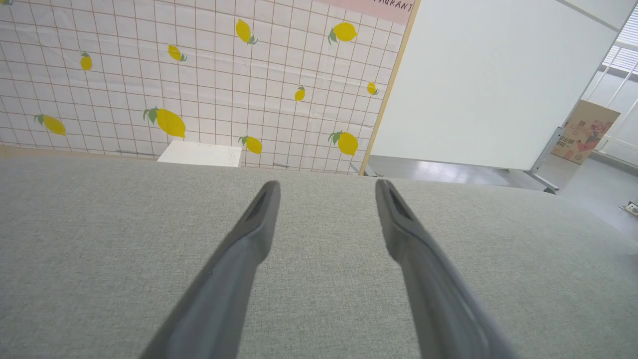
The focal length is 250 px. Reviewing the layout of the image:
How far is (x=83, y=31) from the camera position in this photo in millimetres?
603

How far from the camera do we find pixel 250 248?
0.081 metres

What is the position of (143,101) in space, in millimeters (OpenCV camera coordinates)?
(-521, -206, 722)

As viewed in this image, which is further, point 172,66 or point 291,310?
point 172,66

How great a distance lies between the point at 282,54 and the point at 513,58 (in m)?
1.015

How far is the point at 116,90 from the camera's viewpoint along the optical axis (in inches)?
27.29

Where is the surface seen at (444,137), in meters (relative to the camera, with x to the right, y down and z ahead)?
(0.625, -0.162, 1.192)

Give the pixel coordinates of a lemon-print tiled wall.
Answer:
(199,75)

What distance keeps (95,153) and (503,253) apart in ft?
3.562

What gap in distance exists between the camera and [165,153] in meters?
0.735

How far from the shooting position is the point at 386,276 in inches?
8.93

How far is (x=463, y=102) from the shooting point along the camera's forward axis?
1107 millimetres

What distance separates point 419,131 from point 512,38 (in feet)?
1.718

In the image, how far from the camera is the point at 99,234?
0.689 ft

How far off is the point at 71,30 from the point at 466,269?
0.984 metres

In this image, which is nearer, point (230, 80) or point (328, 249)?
point (328, 249)

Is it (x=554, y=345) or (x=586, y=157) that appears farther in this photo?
(x=586, y=157)

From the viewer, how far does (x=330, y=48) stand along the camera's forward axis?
0.730m
